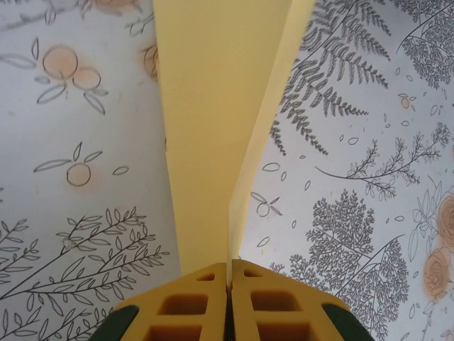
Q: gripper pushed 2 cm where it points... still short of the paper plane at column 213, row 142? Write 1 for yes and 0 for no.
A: 1
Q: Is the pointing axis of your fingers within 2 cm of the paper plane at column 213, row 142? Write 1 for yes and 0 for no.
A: 0
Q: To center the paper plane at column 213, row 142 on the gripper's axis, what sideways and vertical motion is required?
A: left by 0.7 cm, then up by 3.2 cm
